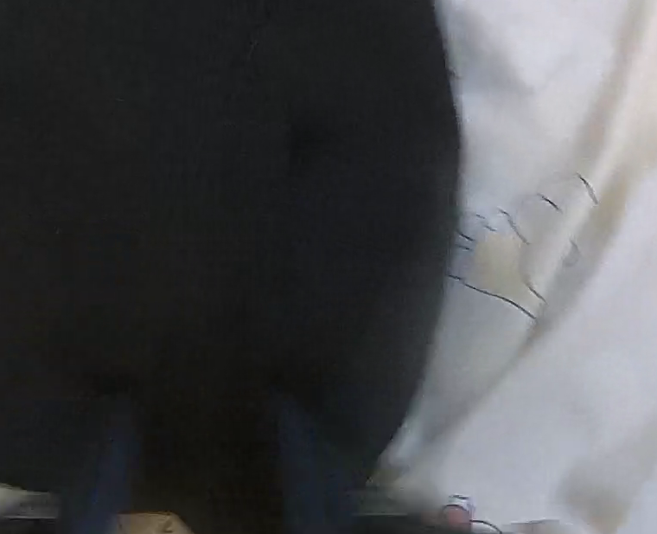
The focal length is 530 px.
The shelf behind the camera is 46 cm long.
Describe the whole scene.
A large, dark, rounded shape fills the left and middle of the view, with two blurry bluish shapes near its lower edge. To the right is pale, creased fabric with thin dark line markings. A small tan patch and a bit of pink show along the bottom.
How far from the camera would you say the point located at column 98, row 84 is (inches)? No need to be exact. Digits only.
6
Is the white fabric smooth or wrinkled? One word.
Wrinkled
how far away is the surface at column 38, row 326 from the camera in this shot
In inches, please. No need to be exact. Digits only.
6
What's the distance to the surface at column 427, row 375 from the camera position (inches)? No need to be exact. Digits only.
6
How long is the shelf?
The shelf is 46 cm long.
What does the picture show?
A blurry close-up of a big dark, rounded shape in front of white fabric with thin dark lines on it.
